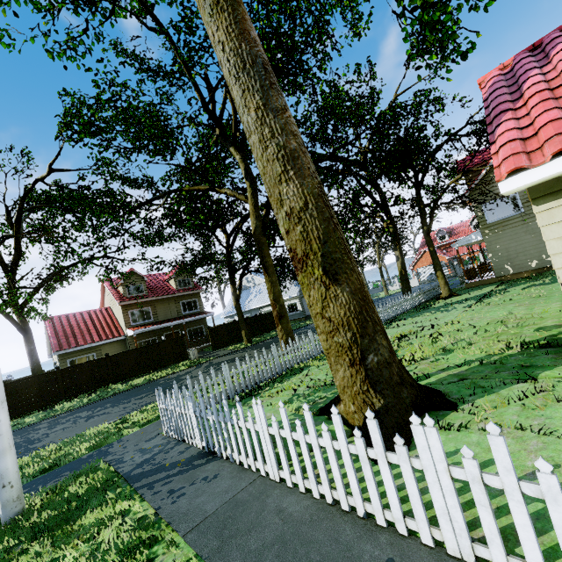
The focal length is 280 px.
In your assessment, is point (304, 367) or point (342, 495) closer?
point (342, 495)

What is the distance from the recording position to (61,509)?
4730mm

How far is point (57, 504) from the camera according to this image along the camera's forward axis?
4.80 meters

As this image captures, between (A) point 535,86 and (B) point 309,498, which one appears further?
(A) point 535,86

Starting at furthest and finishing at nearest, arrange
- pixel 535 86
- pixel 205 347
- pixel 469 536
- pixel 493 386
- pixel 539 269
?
pixel 205 347 → pixel 539 269 → pixel 535 86 → pixel 493 386 → pixel 469 536

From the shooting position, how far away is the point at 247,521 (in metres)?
3.26

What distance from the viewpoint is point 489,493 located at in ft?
8.95

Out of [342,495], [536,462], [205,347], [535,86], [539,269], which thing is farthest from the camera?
[205,347]

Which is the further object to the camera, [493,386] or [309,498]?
[493,386]

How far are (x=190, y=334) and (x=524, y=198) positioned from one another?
2982cm

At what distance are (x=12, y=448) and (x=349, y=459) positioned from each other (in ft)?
19.2

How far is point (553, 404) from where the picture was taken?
3.77 meters

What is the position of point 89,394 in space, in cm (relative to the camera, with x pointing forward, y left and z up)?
(1850, 1263, -749)

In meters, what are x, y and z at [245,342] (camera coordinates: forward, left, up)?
(24.23, 3.07, -5.26)

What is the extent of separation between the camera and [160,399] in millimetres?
6887

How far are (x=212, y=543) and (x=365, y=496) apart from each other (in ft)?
5.75

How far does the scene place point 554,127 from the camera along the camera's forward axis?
4.48 metres

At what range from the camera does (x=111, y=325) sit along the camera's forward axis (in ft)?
86.9

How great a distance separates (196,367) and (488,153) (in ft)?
81.8

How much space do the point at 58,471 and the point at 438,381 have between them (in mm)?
8673

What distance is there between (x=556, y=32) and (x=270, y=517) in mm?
10851

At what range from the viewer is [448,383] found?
5238mm

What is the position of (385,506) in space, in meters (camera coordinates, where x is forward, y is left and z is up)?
(2.95, -1.09, -2.36)
